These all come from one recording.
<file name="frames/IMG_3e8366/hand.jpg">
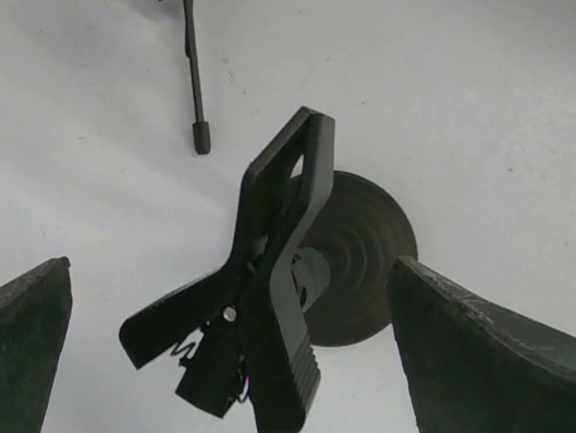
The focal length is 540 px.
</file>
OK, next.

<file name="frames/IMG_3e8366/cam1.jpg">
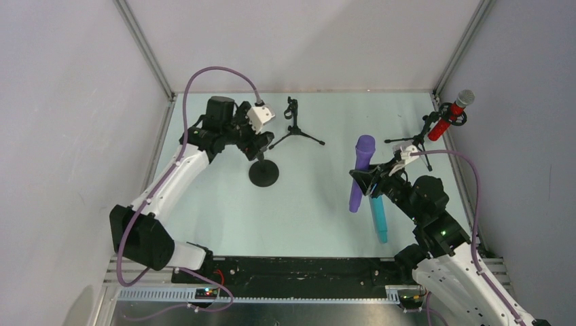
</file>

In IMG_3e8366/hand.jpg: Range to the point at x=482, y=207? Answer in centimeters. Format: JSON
{"answer_cm": 33.8}
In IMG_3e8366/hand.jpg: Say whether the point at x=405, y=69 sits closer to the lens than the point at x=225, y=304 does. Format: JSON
{"answer": false}
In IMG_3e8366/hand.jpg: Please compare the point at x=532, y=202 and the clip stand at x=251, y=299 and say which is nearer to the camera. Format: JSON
{"answer": "clip stand at x=251, y=299"}
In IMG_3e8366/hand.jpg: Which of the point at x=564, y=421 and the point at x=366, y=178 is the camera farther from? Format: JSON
{"answer": "point at x=366, y=178"}
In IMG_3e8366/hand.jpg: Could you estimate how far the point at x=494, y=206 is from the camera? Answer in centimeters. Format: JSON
{"answer_cm": 33.7}
